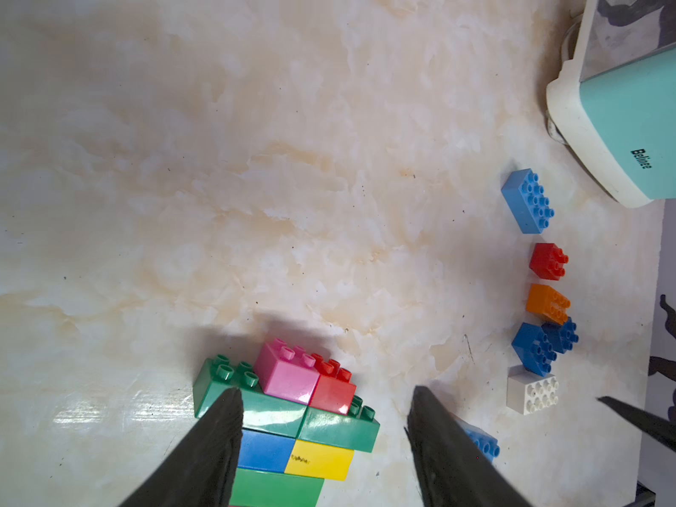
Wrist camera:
lateral correction for the orange brick at pixel [547, 303] = right
lateral move to align with the long green brick at pixel [273, 415] (millimetres; positive means right) = -29
approach-axis distance from the fingertips to the long green brick at pixel [273, 415] (millimetres) = 44
